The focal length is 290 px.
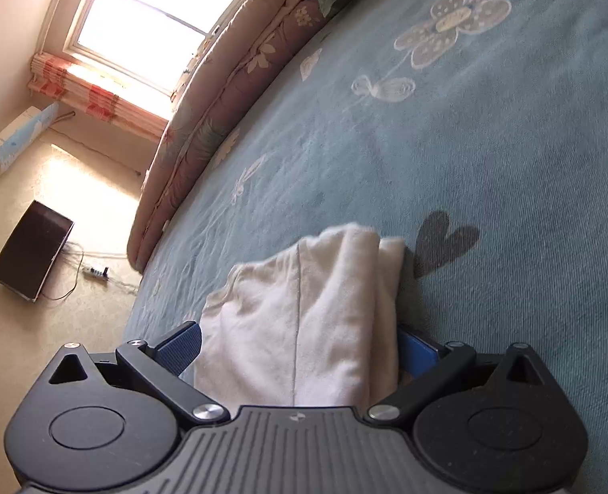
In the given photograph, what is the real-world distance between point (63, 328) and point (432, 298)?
2.176 m

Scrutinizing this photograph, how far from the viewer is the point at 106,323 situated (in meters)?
1.694

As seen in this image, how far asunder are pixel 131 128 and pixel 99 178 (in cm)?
57.0

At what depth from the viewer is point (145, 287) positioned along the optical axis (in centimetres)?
108.3

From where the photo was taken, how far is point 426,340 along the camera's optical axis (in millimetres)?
103

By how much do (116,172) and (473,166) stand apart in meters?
2.943

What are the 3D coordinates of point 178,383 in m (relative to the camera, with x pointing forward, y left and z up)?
(0.065, 0.032, -0.034)

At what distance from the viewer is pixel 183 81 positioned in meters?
2.206

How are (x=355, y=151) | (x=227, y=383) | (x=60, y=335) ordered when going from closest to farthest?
1. (x=227, y=383)
2. (x=355, y=151)
3. (x=60, y=335)

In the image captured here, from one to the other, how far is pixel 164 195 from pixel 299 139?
989mm

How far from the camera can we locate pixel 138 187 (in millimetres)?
2437

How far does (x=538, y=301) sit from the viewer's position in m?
0.090

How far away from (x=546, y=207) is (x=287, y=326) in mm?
155

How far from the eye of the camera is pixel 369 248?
0.153m

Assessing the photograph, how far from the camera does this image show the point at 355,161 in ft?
0.800

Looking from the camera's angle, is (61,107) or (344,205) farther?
(61,107)

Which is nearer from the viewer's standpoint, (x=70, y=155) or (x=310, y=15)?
(x=310, y=15)

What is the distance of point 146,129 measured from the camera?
2351mm

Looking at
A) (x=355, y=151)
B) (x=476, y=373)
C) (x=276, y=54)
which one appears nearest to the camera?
(x=476, y=373)

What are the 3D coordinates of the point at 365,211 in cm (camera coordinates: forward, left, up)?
(20.8, -4.3, 2.6)

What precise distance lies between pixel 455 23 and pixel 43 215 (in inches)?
98.50

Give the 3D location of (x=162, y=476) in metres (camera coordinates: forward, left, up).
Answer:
(0.035, 0.024, -0.039)
